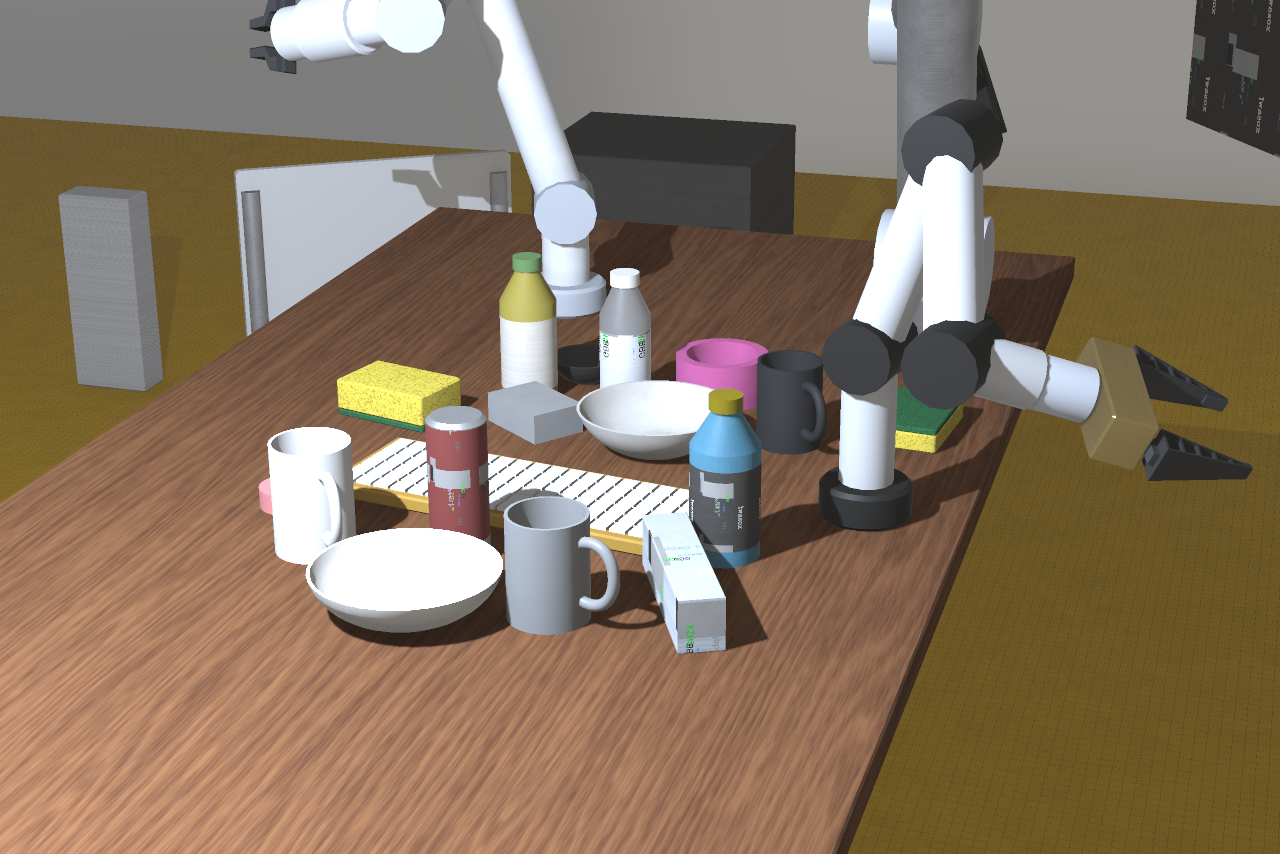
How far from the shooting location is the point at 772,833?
1.464 metres

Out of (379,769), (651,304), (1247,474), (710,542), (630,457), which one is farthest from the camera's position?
(651,304)

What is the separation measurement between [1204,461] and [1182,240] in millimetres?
4307

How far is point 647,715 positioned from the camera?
5.315 ft

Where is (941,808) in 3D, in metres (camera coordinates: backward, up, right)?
(-3.109, -0.555, 0.439)

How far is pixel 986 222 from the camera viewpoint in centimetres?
231.4

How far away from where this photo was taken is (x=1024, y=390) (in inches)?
67.73

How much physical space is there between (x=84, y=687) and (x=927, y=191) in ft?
2.599

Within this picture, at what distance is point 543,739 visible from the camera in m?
1.587

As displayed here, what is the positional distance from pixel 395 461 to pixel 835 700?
595 mm

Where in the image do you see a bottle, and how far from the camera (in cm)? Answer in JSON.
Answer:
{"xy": [624, 331], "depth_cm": 218.4}

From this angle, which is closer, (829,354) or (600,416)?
(829,354)

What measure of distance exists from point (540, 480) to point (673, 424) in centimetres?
21.3

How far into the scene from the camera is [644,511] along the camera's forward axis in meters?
1.941

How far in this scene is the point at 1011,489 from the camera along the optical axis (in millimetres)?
4226

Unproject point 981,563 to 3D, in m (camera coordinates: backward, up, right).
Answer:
(-3.901, -0.249, 0.623)

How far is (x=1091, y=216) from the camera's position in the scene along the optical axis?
6.098m

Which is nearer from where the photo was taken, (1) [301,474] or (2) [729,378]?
(1) [301,474]
